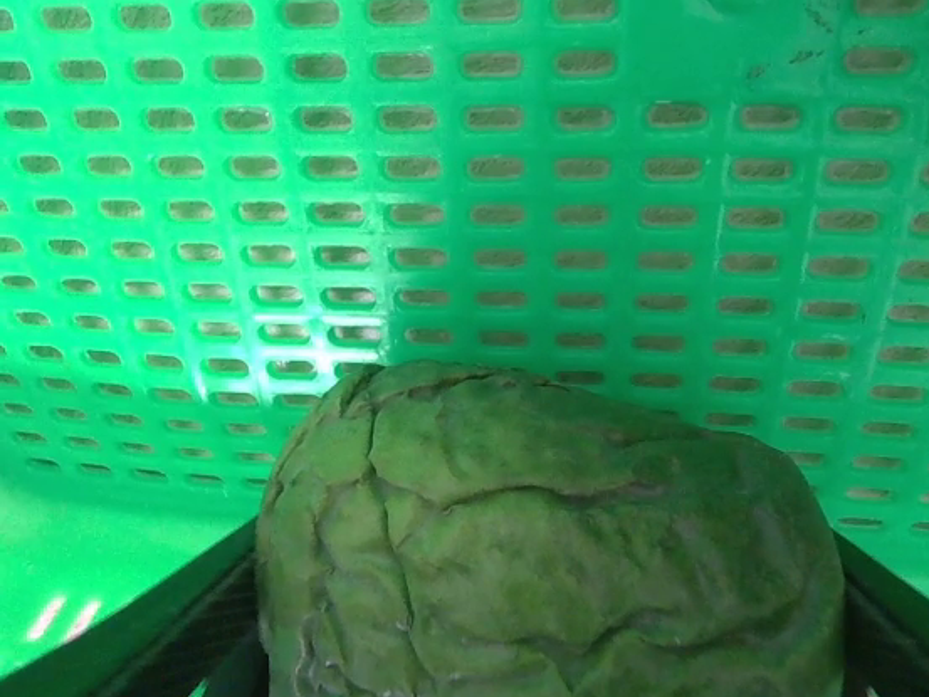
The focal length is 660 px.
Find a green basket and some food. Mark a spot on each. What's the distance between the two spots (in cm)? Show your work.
Green basket: pixel (733, 172), depth ≈ 8.6 cm
Food: pixel (494, 545), depth ≈ 7.4 cm
Gap in the image plane ≈ 5.4 cm
Depth gap = 8.6 - 7.4 = 1.2 cm
Total distance = √(gap in the image plane² + depth gap²) = √(5.4² + 1.2²) = 5.5 cm
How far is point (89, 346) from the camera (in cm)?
11.3
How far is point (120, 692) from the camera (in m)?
0.06
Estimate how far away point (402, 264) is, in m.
0.10
